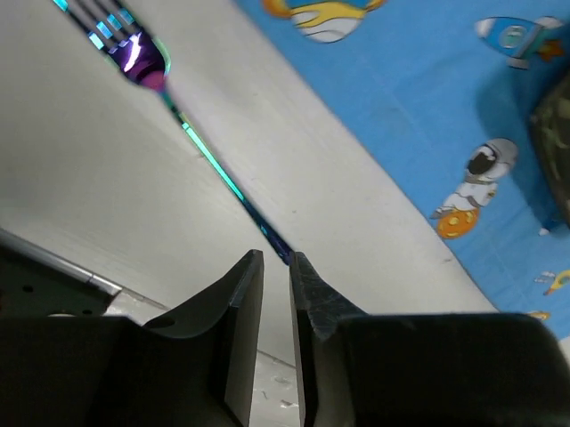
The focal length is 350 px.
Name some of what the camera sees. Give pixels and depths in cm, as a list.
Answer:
- fork (191, 138): 19.3 cm

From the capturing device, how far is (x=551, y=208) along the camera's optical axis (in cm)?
27.9

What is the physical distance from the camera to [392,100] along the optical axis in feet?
0.658

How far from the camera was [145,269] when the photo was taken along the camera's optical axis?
0.244 m

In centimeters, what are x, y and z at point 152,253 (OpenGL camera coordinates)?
(-9.2, -2.4, -23.7)

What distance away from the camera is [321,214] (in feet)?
0.797

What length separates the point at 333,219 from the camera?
247 mm

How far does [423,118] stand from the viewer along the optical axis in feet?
0.692

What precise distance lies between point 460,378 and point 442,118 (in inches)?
8.41

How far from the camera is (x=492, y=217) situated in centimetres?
27.4

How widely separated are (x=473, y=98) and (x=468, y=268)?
161 millimetres

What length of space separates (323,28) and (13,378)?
182mm

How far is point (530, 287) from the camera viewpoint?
0.343 m

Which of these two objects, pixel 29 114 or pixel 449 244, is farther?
pixel 449 244

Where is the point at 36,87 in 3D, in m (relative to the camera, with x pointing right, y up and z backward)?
(-0.120, 0.062, -0.164)

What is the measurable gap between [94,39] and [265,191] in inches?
4.66

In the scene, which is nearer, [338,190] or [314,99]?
[314,99]

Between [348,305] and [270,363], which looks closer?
[348,305]
